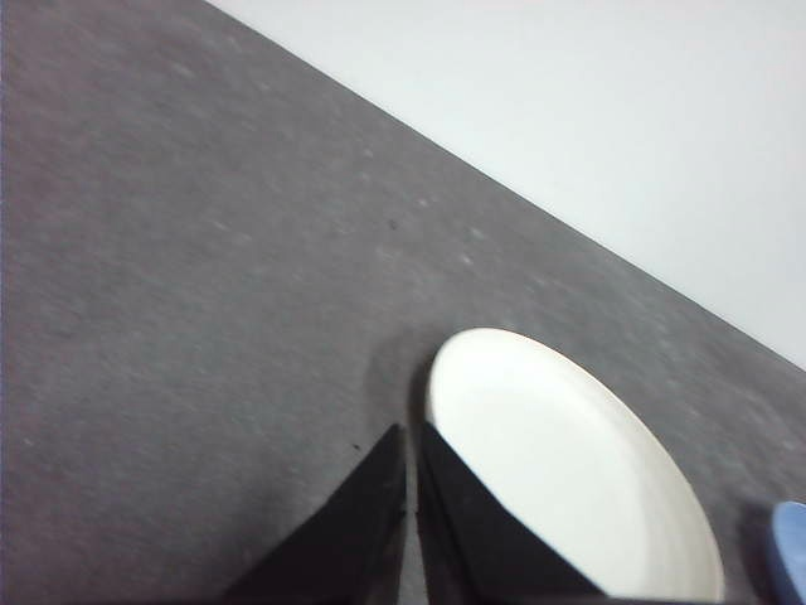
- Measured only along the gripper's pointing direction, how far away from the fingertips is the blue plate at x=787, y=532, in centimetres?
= 23.7
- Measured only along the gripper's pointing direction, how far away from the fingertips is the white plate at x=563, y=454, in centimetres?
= 20.9
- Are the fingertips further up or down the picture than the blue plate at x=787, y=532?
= up
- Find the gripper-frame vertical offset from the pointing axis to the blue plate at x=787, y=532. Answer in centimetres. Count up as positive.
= -24.0
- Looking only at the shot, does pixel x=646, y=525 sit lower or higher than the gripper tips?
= lower
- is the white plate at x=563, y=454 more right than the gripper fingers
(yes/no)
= yes
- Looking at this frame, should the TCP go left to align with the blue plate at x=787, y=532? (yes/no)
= no
